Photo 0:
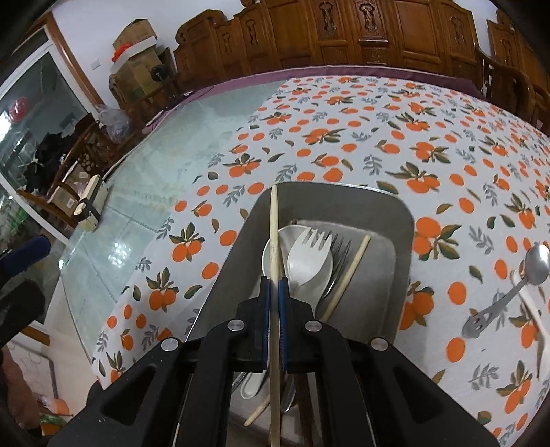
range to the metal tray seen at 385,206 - 146 millimetres.
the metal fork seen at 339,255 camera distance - 180 millimetres.
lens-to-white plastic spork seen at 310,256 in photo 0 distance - 163 millimetres.
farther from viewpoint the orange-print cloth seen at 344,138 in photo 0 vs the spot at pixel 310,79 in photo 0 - The spot at pixel 310,79 in photo 0.
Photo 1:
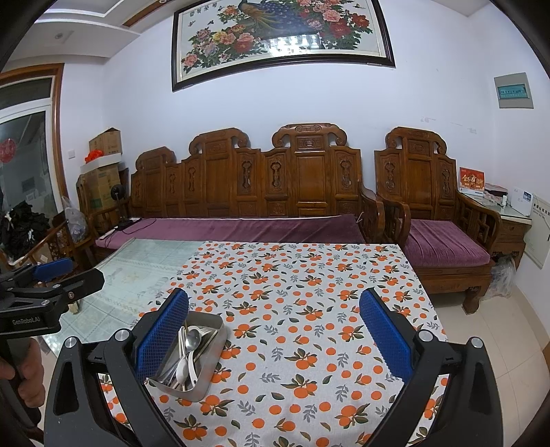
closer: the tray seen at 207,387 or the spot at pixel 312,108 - The tray seen at 207,387.
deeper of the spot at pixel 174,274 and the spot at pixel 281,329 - The spot at pixel 174,274.
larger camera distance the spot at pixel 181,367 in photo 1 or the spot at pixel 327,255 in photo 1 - The spot at pixel 327,255 in photo 1.
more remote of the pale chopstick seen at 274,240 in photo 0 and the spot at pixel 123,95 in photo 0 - The spot at pixel 123,95 in photo 0.
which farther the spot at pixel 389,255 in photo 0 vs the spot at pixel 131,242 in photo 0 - The spot at pixel 131,242 in photo 0.
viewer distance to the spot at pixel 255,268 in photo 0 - 185 millimetres.
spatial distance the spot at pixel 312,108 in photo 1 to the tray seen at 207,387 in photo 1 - 1583 millimetres.
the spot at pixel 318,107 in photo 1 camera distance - 1283 millimetres.
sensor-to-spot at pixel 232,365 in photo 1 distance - 375 millimetres.
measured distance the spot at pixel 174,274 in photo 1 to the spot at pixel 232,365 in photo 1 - 457 millimetres.
